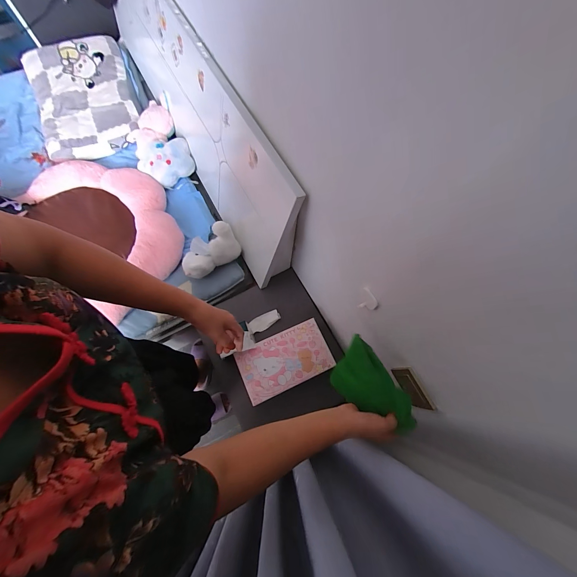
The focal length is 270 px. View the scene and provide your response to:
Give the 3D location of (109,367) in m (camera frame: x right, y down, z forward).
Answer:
(-0.188, 0.083, 0.285)

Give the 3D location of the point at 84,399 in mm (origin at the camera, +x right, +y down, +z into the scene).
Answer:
(-184, 100, 244)

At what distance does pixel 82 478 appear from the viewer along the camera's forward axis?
7.34 inches

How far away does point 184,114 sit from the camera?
119.7 cm

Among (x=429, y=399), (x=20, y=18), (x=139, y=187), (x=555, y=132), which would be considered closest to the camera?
(x=429, y=399)

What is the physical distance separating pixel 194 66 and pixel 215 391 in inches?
52.75

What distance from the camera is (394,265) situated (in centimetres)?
91.5

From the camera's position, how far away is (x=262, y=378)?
813 millimetres

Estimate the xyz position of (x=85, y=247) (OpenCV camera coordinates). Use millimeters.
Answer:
(-281, -56, 374)

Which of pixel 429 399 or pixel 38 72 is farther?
pixel 38 72

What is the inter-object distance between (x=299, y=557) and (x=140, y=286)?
53.8 cm

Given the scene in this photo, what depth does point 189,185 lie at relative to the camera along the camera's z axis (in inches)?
45.08

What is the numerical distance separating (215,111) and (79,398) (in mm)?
1407

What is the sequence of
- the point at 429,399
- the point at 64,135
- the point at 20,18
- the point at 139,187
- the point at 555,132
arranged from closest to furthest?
the point at 429,399 < the point at 555,132 < the point at 139,187 < the point at 64,135 < the point at 20,18

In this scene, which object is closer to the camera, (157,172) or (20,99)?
(157,172)

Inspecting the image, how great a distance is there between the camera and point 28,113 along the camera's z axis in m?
1.303

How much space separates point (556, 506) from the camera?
13.65 inches

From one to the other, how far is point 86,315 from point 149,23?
4.420 feet

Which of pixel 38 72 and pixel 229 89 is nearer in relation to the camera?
pixel 229 89

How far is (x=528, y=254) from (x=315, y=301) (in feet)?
1.880

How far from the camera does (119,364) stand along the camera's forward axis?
0.993 feet

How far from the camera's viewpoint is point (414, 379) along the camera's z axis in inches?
20.95

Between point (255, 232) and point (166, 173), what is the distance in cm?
43.1
